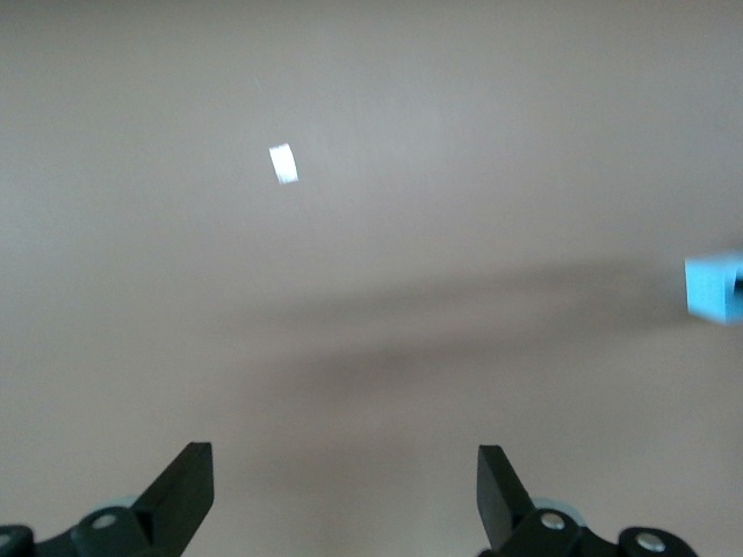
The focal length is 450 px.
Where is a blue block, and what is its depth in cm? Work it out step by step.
Pixel: (715, 275)
Edge pixels: (713, 255), (713, 320)
Span in the image = 320 - 255 = 65 px
Actual span ≈ 8.1 cm
Depth = focal length · actual span / span in the image = 450 · 8.1 / 65 = 56.1 cm
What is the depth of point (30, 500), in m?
0.608
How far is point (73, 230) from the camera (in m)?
0.545
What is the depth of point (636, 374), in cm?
57.8
